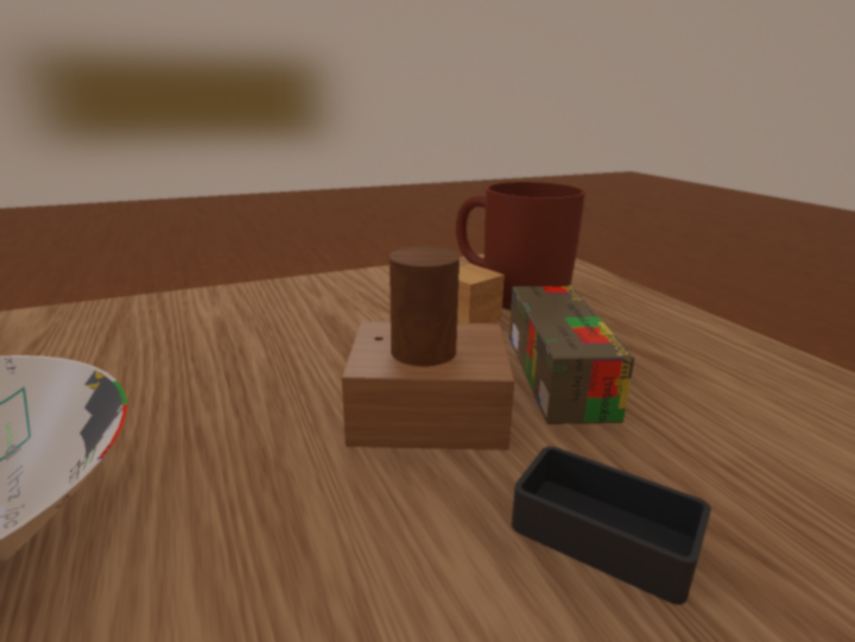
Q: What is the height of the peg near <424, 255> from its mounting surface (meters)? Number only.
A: 0.051
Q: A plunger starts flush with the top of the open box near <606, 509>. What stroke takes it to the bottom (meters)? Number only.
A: 0.017
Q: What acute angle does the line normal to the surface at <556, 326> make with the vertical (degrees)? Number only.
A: 0
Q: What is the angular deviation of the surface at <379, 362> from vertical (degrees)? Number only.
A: 90
